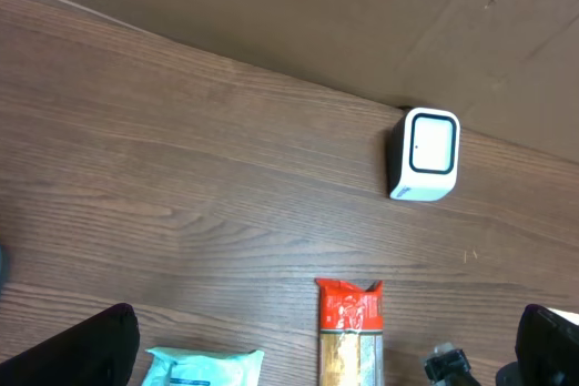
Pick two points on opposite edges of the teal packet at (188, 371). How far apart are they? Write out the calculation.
Real size ≈ 12.5 cm
Edges: (149, 371), (260, 371)
Size in pixels = 260 − 149 = 111 px
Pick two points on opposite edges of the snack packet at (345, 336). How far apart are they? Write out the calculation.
Real size ≈ 8.7 cm
Edges: (320, 337), (382, 336)
Size in pixels = √((382 − 320)² + (337 − 336)²) = 62 px
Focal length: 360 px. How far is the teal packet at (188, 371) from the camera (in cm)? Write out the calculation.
Distance = focal length × real size ÷ size in pixels = 360 × 12.5 ÷ 111 = 40.5 cm
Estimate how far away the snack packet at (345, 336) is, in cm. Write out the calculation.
Distance = focal length × real size ÷ size in pixels = 360 × 8.7 ÷ 62 = 50.5 cm
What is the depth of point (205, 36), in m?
0.539
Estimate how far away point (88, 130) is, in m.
0.477
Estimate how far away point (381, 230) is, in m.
0.545
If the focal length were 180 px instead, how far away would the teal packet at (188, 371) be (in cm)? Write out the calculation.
Distance = focal length × real size ÷ size in pixels = 180 × 12.5 ÷ 111 = 20.3 cm
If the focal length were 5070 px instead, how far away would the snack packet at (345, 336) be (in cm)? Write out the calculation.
Distance = focal length × real size ÷ size in pixels = 5070 × 8.7 ÷ 62 = 711.4 cm
